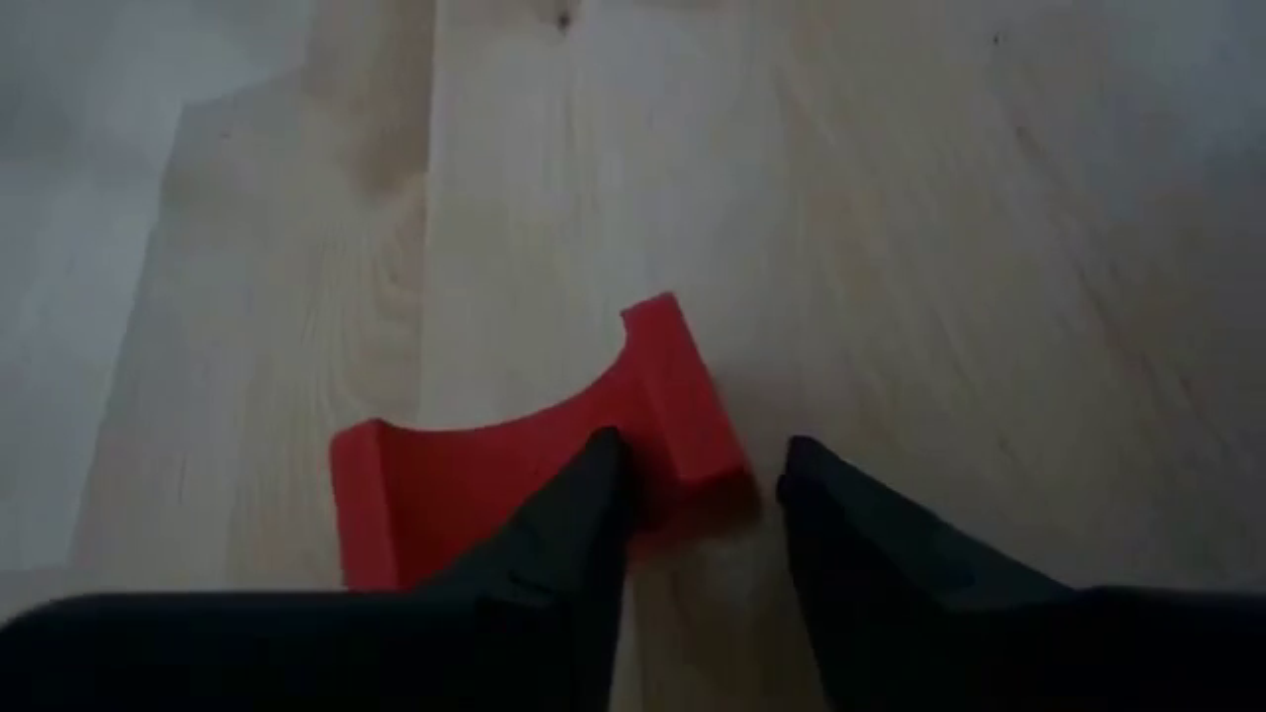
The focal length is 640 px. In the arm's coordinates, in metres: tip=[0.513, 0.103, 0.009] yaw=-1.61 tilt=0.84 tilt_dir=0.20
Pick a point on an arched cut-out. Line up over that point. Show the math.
Arched cut-out: pixel (527, 465)
Going straight down, the gripper lands at: (699, 466)
Error right in the image ≈ -0.028 m
Error up in the image ≈ 0.000 m
Image right, in the arm's axes = (cos(yaw), sin(yaw)) = (cos(-1.61), sin(-1.61)) = (-0.039, -0.999)
Image up, in the arm's axes = (-sin(yaw), cos(yaw)) = (0.999, -0.039)
Move = error right × image right + error up × image up = -0.028 × (-0.039, -0.999) + 0.000 × (0.999, -0.039) = (0.001, 0.028) m
Goal = tip + move = (0.513, 0.103) + (0.001, 0.028) = (0.514, 0.131) m
Distance to move = √(0.001² + 0.028²) = 0.028 m
Lined up before moving (within 0.02 m)? 0.028 ≥ 0.02, so no
